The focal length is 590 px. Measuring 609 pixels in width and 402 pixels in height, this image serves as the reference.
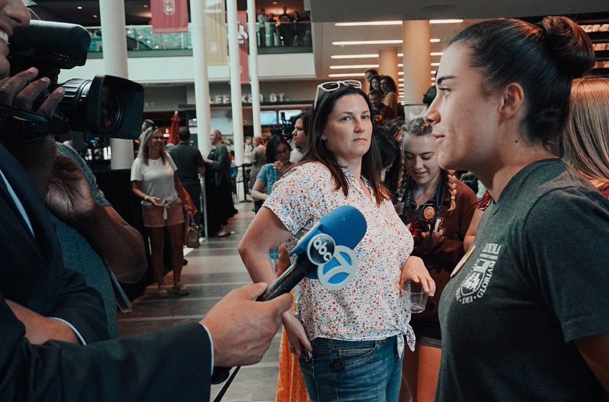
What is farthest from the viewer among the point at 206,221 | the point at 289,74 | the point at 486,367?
the point at 289,74

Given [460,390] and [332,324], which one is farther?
[332,324]

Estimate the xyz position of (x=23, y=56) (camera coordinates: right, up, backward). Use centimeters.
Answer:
(-62, 32, -130)

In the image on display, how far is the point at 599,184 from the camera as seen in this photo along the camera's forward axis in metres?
1.58

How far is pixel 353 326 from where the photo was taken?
6.89 feet

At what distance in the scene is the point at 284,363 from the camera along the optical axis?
274 cm

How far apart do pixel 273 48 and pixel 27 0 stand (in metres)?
25.2

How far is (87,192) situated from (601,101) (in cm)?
147

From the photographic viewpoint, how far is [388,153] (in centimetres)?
312

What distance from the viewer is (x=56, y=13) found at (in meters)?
30.4

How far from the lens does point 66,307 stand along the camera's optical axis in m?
1.12

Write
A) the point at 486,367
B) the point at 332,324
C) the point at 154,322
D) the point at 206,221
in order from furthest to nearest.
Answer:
the point at 206,221 → the point at 154,322 → the point at 332,324 → the point at 486,367

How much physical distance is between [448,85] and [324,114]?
112cm

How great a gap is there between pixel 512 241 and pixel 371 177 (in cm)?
134

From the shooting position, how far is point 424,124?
299 centimetres

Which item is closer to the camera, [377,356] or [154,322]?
[377,356]

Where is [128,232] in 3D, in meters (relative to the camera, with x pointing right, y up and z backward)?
(-0.55, -0.10, -1.85)

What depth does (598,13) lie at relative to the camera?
8150 millimetres

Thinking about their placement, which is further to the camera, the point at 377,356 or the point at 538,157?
the point at 377,356

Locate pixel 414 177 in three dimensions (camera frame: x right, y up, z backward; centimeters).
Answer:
(57, 12, -307)

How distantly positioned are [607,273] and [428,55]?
35.4ft

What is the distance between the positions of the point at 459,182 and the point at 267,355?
248 centimetres

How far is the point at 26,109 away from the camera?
1.12m
